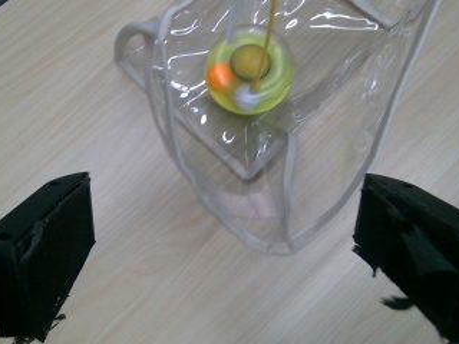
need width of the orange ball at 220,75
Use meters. 0.025m wide.
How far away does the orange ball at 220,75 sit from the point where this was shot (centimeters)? Close to 30.2cm.
